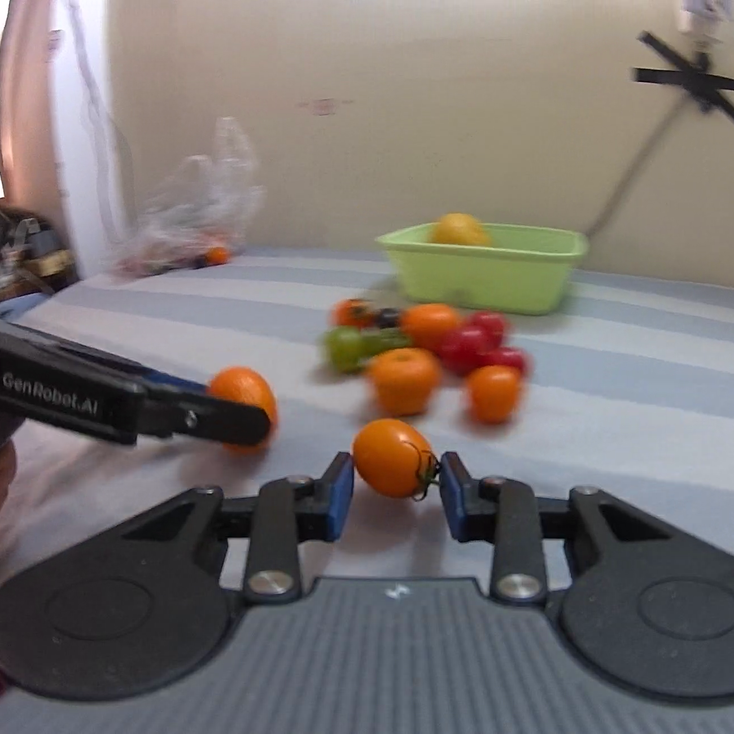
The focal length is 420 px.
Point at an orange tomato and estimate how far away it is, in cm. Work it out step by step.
Location: (394, 464)
Endpoints: (363, 427), (426, 491)
Size in the image = sqrt((426 - 363)^2 + (491 - 427)^2) = 90 px
True size: about 3.2 cm
Depth = focal length * true size / size in the image = 420 * 3.2 / 90 = 14.9 cm
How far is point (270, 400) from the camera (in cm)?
19.1
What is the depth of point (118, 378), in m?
0.111
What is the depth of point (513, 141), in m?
0.451
